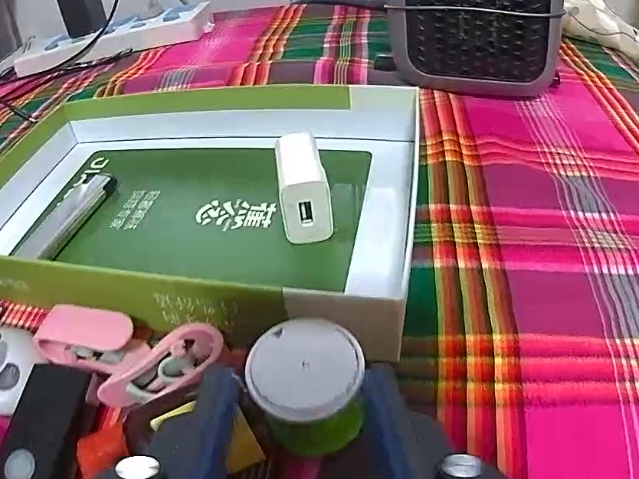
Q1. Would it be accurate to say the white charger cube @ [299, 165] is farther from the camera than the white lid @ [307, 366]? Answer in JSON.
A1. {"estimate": "yes"}

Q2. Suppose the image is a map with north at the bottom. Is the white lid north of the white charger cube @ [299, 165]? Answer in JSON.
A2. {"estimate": "yes"}

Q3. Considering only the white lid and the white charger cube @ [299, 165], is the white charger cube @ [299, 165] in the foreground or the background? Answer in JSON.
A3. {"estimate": "the background"}

